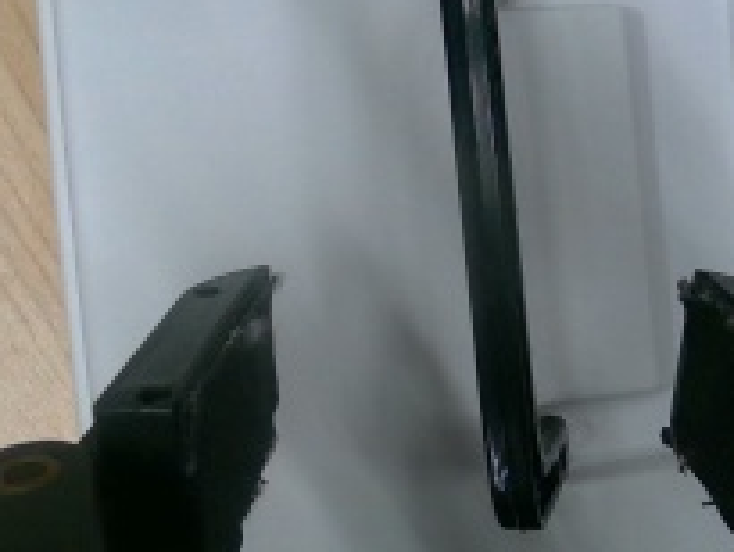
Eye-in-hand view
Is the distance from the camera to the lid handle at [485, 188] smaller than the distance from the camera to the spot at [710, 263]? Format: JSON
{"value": true}

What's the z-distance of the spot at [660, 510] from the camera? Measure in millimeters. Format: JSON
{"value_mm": 154}

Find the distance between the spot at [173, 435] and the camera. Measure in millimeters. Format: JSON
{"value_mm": 72}

